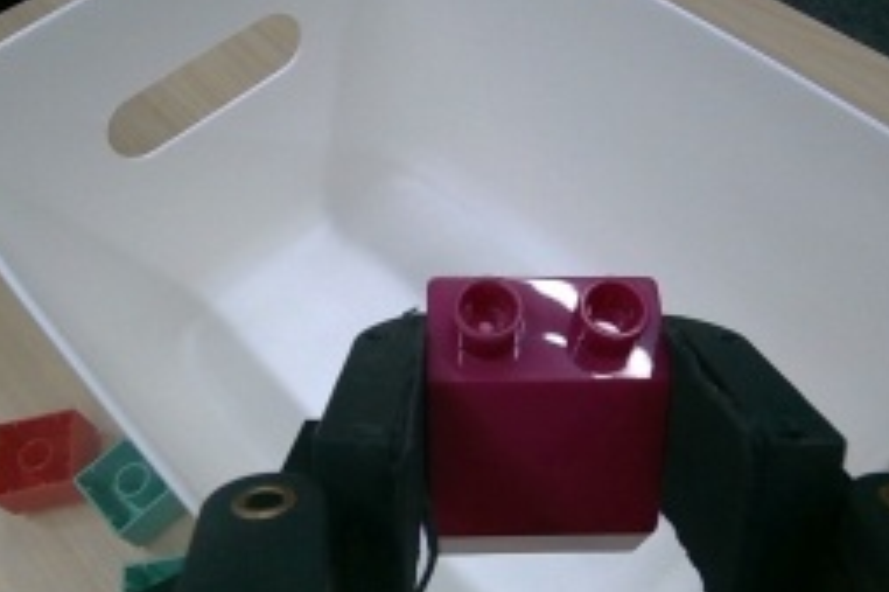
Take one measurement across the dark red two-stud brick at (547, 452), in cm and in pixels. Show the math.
Real span: about 3.6 cm
Endpoints: (547, 278), (547, 548)
Apparent span = 548 - 278 = 270 px
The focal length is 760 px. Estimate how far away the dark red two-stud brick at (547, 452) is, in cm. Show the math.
Distance from the camera = focal length * real span / apparent span = 760 * 3.6 / 270 = 10.1 cm
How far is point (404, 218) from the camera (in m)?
0.361
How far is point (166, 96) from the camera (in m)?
0.419
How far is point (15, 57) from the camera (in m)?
0.222
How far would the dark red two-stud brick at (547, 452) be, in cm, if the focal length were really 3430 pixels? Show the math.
Distance from the camera = focal length * real span / apparent span = 3430 * 3.6 / 270 = 45.7 cm
